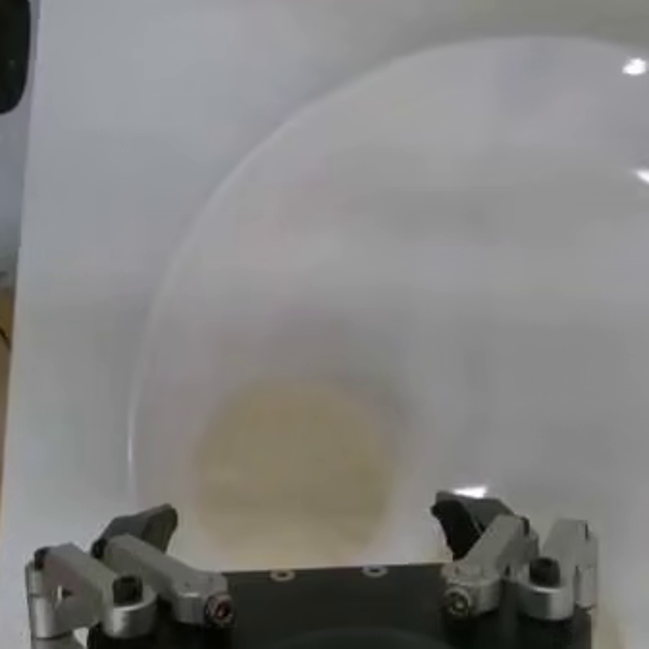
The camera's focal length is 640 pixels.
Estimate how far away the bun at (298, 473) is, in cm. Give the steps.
Real span ≈ 8.2 cm
Edge pixels: (195, 473), (391, 473)
Span in the image = 391 - 195 = 196 px
Distance = focal length · real span / span in the image = 640 · 8.2 / 196 = 26.8 cm
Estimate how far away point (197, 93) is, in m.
0.273
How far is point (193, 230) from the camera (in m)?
0.255
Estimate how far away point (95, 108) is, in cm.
27.3
